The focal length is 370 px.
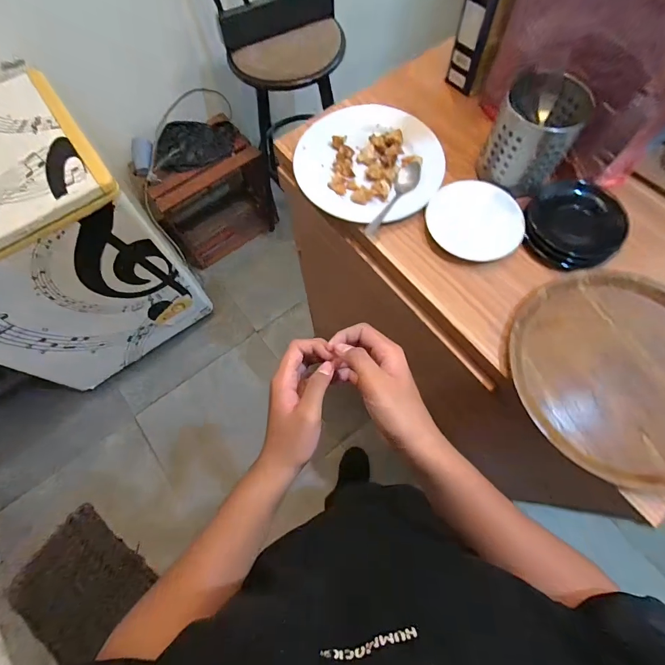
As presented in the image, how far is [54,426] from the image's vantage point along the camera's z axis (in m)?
1.482

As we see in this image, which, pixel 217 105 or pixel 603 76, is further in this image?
pixel 217 105

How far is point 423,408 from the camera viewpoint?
0.355 meters

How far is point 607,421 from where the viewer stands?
1.559 ft

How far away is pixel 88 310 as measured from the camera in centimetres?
118.6

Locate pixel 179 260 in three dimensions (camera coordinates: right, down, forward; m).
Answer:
(-0.549, -0.259, 1.305)

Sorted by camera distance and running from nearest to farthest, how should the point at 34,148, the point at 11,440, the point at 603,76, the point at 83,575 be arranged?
the point at 603,76, the point at 34,148, the point at 83,575, the point at 11,440

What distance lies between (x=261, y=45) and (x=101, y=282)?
89.1 centimetres

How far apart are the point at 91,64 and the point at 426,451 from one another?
2.597 meters

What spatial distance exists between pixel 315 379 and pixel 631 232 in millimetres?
607

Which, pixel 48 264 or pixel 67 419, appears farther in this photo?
pixel 67 419

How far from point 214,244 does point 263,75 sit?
0.762 m

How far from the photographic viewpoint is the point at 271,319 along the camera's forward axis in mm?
1652

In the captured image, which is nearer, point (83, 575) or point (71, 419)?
point (83, 575)

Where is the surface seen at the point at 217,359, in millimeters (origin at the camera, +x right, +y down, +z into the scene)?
(-514, 120, 1626)

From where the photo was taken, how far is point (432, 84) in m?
0.706

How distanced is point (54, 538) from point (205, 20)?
76.23 inches

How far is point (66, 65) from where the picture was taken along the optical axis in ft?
5.973

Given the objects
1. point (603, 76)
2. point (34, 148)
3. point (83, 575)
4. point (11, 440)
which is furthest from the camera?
point (11, 440)

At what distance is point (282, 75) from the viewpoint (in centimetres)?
119.2

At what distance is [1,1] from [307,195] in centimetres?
198.2

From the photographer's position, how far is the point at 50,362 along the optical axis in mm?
1220

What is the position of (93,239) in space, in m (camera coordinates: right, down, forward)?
(-0.642, -0.249, 0.980)
